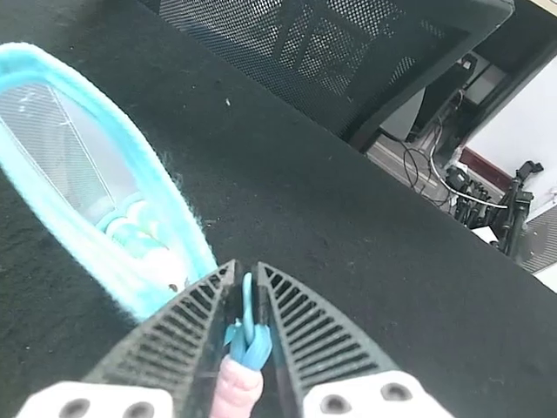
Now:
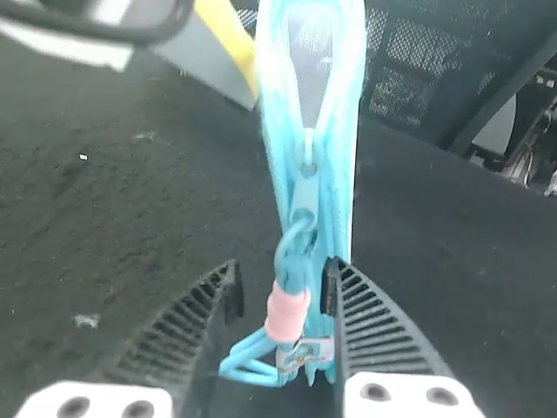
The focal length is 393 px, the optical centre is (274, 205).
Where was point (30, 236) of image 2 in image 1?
out of view
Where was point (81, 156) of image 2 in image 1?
out of view
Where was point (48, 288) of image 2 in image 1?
out of view
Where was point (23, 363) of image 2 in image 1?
out of view
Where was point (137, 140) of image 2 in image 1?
hidden
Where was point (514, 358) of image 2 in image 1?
hidden
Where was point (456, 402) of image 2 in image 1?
on the gripper
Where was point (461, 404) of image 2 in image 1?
on the gripper
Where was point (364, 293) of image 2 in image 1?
on the gripper
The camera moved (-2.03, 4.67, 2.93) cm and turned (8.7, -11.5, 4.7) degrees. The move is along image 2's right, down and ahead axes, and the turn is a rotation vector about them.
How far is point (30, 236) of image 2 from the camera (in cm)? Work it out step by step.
Same point in image 1: out of view, so can't triangulate
Depth ≈ 30.4 cm
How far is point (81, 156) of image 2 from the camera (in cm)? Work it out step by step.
Same point in image 1: out of view, so can't triangulate
Depth ≈ 36.2 cm
